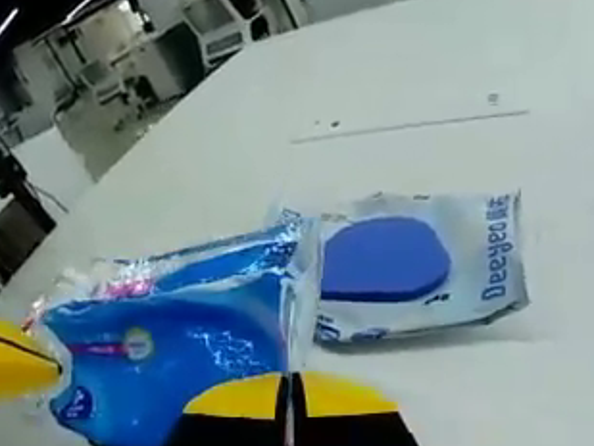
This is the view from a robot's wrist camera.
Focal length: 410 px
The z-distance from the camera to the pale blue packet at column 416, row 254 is 27 centimetres.
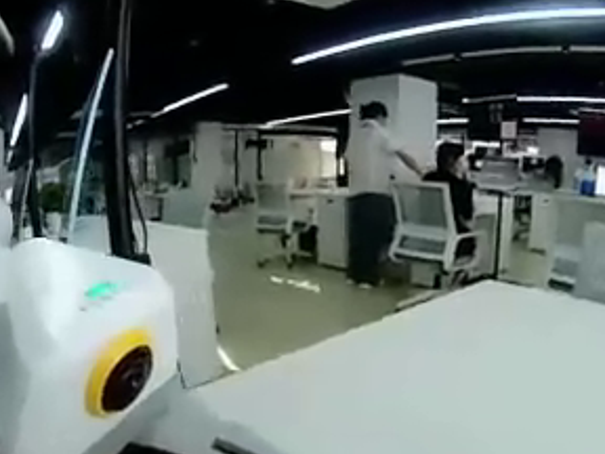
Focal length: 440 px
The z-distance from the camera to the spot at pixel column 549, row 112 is 483 centimetres.
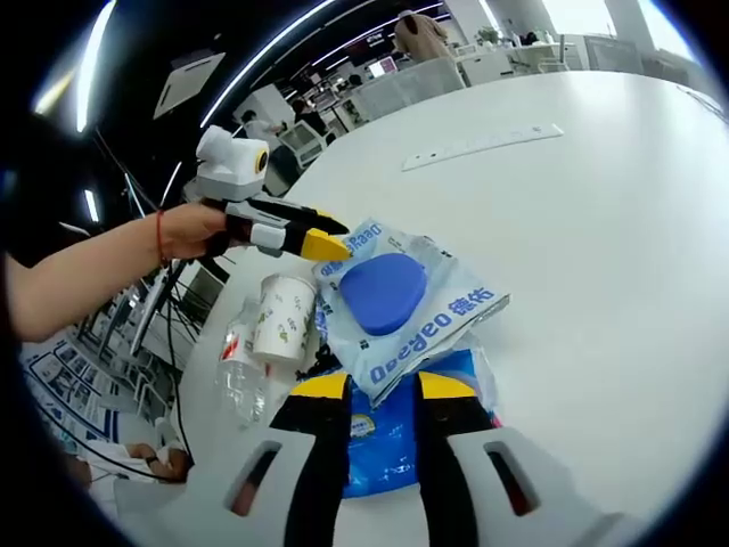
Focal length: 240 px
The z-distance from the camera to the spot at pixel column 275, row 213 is 26 centimetres.
